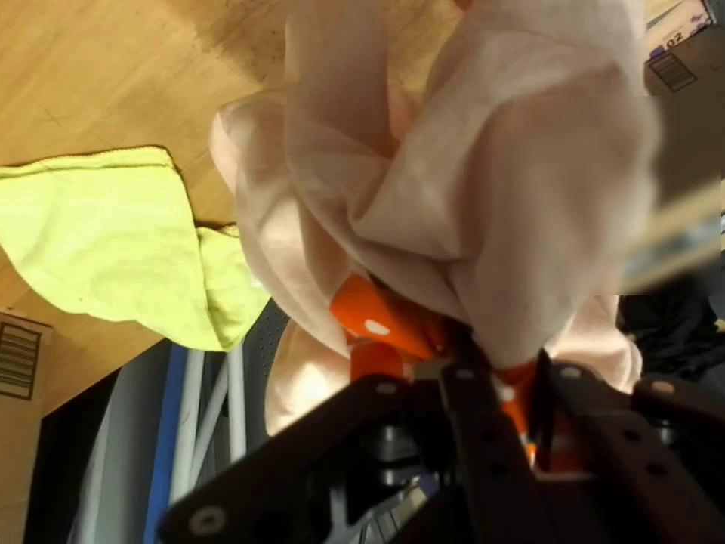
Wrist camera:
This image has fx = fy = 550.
If I'm looking through this camera, how far away is the spot at (543,184)? 13.1 centimetres
is the spot at (576,381) further away than 5.2 centimetres from cam
Return a boolean. True
Camera-wise, the spot at (704,185) or the spot at (393,360), which is closer? The spot at (393,360)
How far do you reckon the spot at (576,381) is from the spot at (386,295)? 5.4 centimetres
Where along the depth axis is the spot at (415,394), counting from the camera? 12.6 centimetres
How much more remote from the camera is the spot at (386,295) than the spot at (562,452)? 3.5 centimetres
Tell me how far it is between the spot at (393,360) and the spot at (543,184). 5.8 centimetres
I'm wondering how far the spot at (704,185) is from the spot at (415,394). 81.8 centimetres
